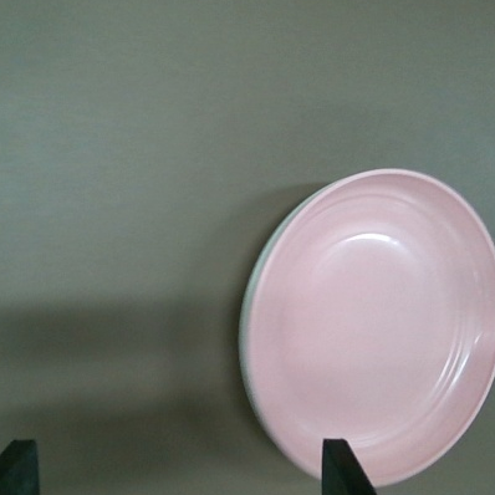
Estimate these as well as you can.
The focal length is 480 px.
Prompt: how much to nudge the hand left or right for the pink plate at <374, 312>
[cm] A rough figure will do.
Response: Maybe 12 centimeters to the right.

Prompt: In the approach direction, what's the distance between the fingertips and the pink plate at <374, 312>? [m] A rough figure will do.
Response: About 0.16 meters along the axis.

